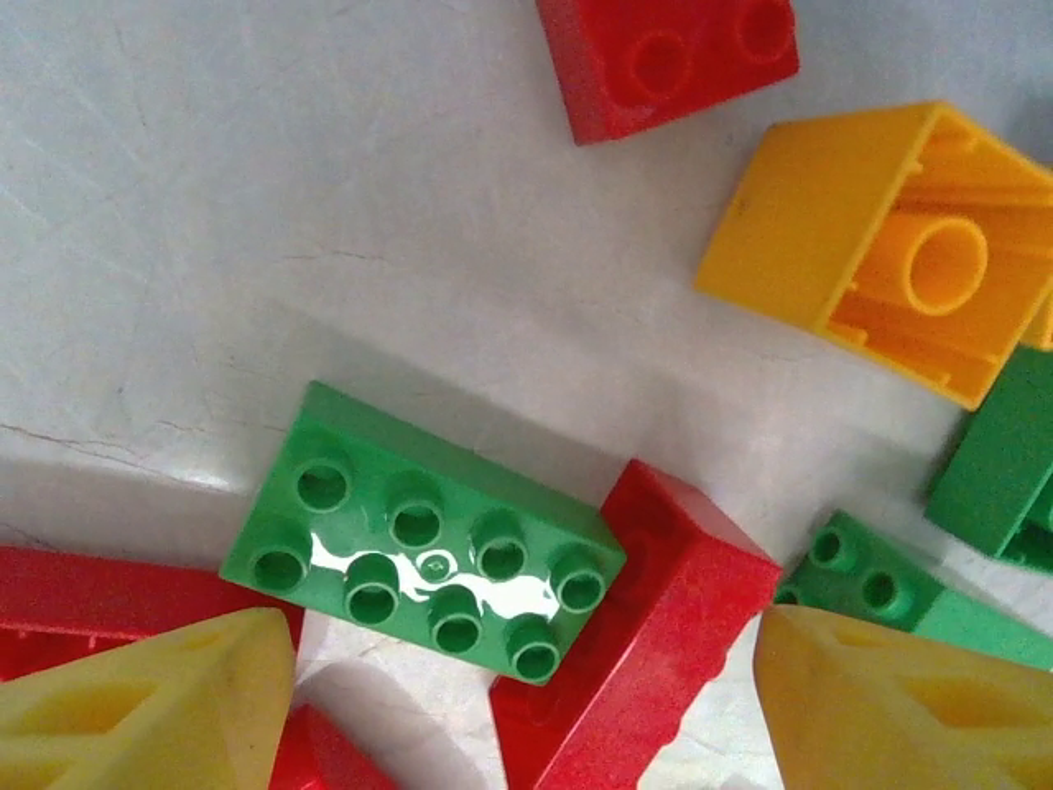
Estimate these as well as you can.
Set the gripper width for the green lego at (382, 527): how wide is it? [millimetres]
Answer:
35
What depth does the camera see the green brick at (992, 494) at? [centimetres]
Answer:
13
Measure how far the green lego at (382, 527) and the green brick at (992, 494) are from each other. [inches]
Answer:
5
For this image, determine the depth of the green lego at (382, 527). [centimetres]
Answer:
11
